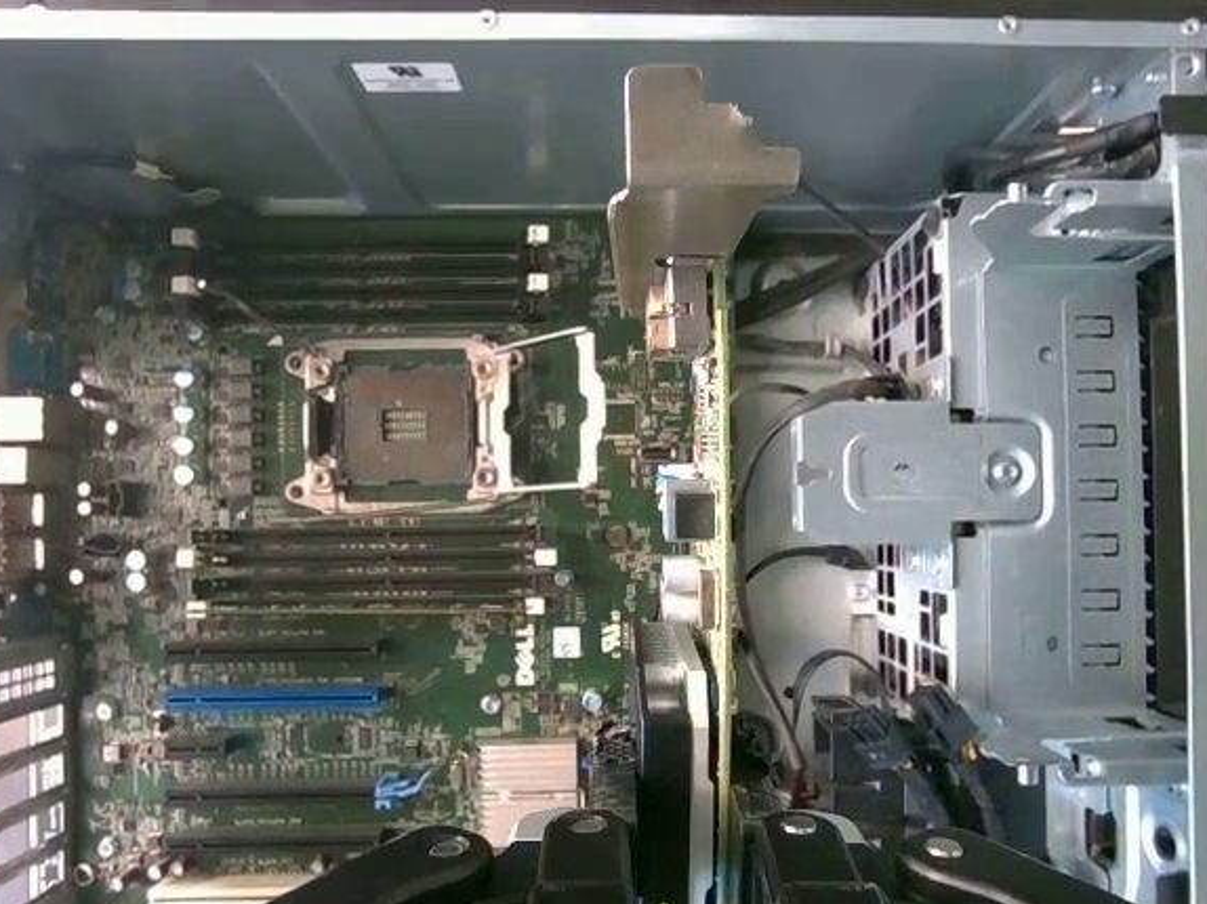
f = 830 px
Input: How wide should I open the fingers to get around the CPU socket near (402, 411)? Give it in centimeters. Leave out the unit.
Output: 7.1
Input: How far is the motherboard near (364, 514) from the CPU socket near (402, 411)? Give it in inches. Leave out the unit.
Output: 1.9
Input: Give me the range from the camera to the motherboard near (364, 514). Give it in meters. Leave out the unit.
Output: 0.354
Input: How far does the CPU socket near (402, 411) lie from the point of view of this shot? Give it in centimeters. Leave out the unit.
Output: 35.6
